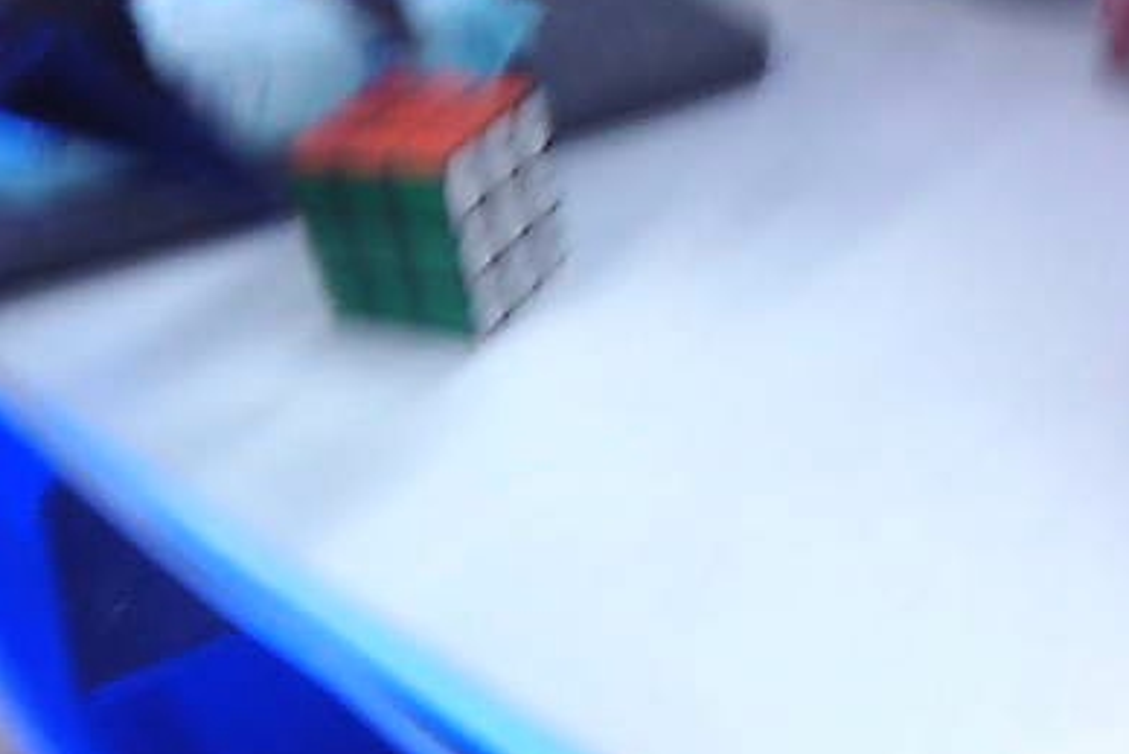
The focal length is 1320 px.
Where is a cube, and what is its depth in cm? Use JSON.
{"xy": [423, 181], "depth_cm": 36.9}
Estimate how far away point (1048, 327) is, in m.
0.36
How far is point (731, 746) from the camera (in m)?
0.26
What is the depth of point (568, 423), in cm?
35.9
